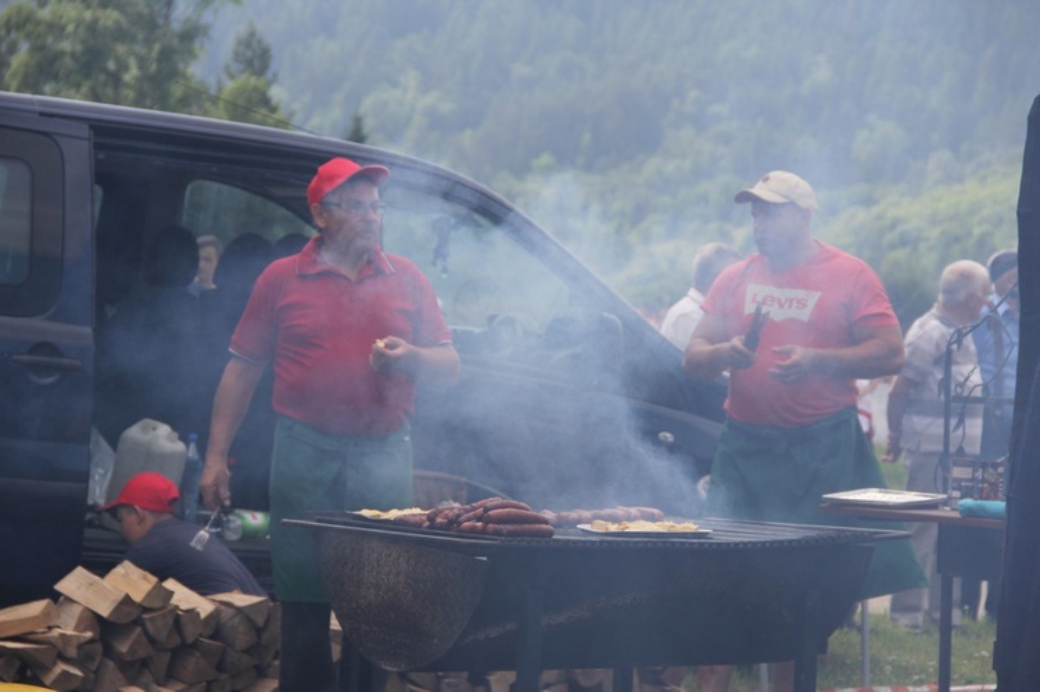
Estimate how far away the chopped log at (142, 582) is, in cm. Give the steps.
Endpoints: (113, 568), (168, 605)
Real size ≈ 21.5 cm
Size in the image = √((168 − 113)² + (605 − 568)²) = 66 px
Focal length ≈ 2670 px
Depth = focal length × real size ÷ size in the image = 2670 × 21.5 ÷ 66 = 869.8 cm
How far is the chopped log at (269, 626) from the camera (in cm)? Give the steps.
Endpoints: (273, 604), (269, 644)
Real size ≈ 14.0 cm
Size in the image = √((273 − 269)² + (644 − 604)²) = 40 px
Depth = focal length × real size ÷ size in the image = 2670 × 14.0 ÷ 40 = 934.5 cm
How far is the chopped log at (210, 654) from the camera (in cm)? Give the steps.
Endpoints: (196, 639), (221, 661)
Real size ≈ 11.0 cm
Size in the image = √((221 − 196)² + (661 − 639)²) = 33 px
Depth = focal length × real size ÷ size in the image = 2670 × 11.0 ÷ 33 = 890.0 cm
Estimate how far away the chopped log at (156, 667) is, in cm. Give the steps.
Endpoints: (160, 651), (160, 685)
Real size ≈ 11.1 cm
Size in the image = 685 − 651 = 34 px
Depth = focal length × real size ÷ size in the image = 2670 × 11.1 ÷ 34 = 871.7 cm
